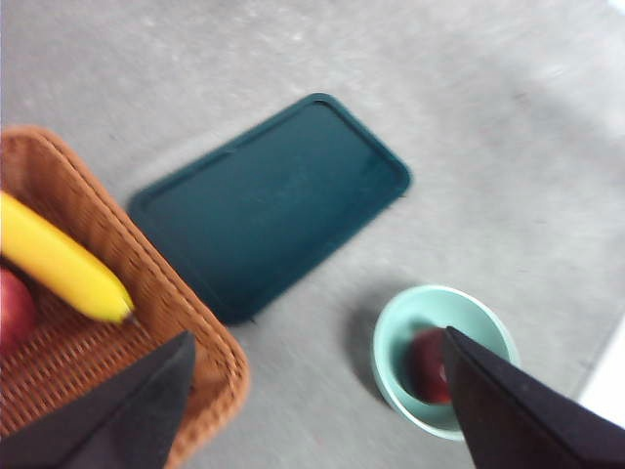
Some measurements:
the bowl near (391, 332) distance from the point at (506, 249): 17.6 centimetres.
depth at the point at (164, 133): 46.3 centimetres.
farther from camera (the point at (487, 334) vs the point at (506, 249)): The point at (506, 249).
the point at (360, 241) z distance from camera: 45.2 centimetres.
measured depth of the bowl near (391, 332): 40.4 centimetres.
the point at (413, 329)–the point at (164, 133) distance: 31.9 centimetres.
which farther the point at (17, 42) or the point at (9, 146): The point at (17, 42).
